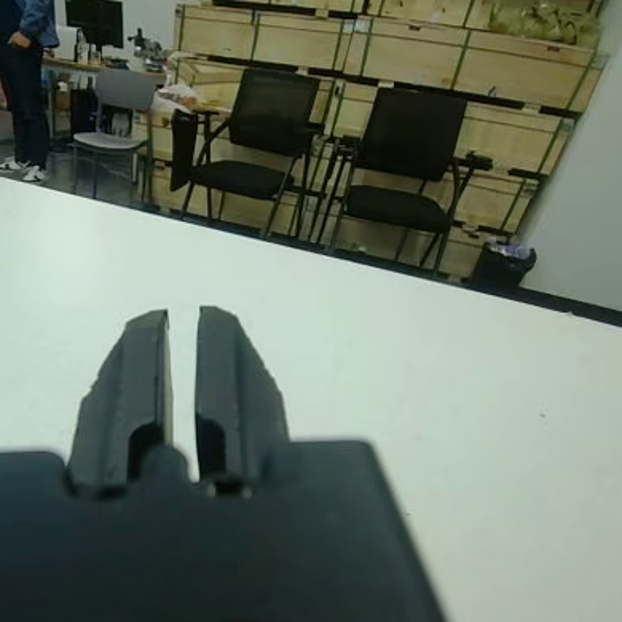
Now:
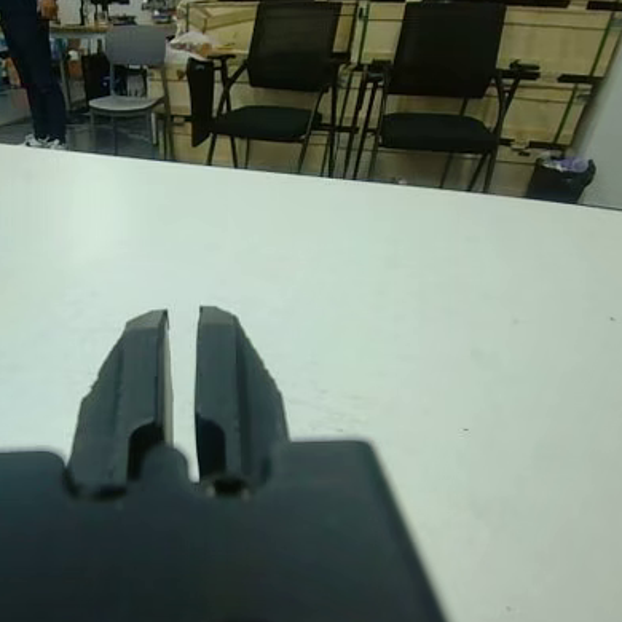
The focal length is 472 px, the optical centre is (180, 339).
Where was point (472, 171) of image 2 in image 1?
[426, 247]
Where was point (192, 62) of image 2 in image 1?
[177, 113]
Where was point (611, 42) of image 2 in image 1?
[558, 145]
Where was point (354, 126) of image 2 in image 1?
[323, 192]
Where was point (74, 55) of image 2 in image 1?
[63, 86]
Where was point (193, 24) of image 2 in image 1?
[182, 78]
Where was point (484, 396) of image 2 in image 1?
[423, 482]
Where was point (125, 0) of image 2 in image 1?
[119, 45]
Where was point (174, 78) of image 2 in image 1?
[159, 125]
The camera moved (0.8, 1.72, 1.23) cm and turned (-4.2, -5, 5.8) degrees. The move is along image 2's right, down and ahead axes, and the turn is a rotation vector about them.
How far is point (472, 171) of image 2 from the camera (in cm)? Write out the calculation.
In image 1: (426, 247)
Lens distortion: small
Without the rotation = (426, 247) rotated by (4.2, 5, -5.8) degrees = (473, 176)
Shift in y = 176 - 171 = 5 px, too small to triangulate
Depth by eye ≈ 221.5 cm
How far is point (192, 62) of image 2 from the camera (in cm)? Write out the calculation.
In image 1: (177, 113)
Lens distortion: small
Without the rotation = (177, 113) rotated by (4.2, 5, -5.8) degrees = (193, 68)
Shift in y = 68 - 62 = 6 px, too small to triangulate
Depth by eye ≈ 217.3 cm
